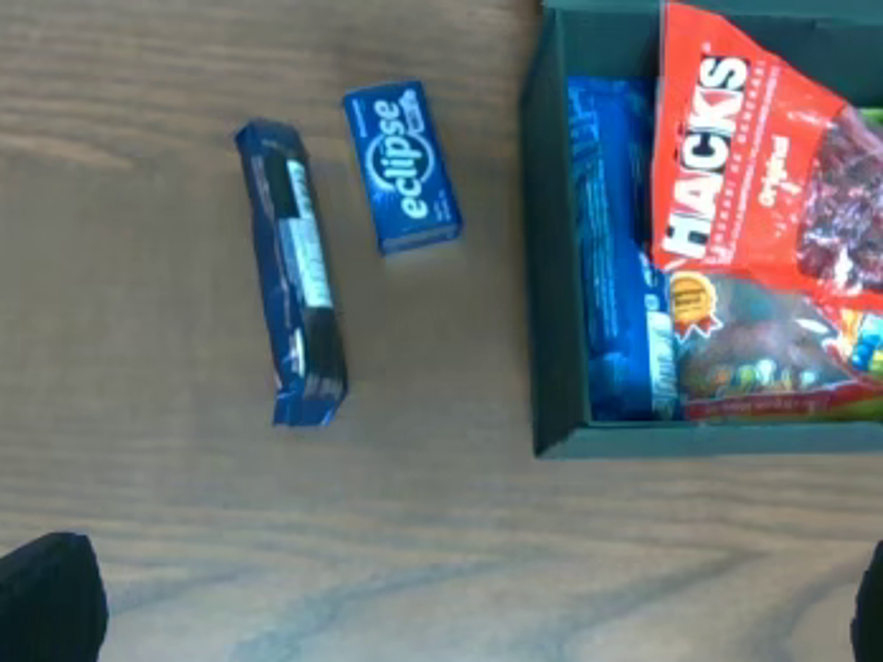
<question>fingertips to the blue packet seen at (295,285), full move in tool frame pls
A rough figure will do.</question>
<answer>left 7 centimeters, down 8 centimeters, forward 24 centimeters</answer>
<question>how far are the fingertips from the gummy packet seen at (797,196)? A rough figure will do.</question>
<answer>30 centimeters</answer>
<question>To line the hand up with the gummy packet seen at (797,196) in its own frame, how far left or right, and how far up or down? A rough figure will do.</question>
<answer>right 14 centimeters, down 4 centimeters</answer>
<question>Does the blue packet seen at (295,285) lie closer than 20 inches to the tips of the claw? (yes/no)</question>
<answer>yes</answer>
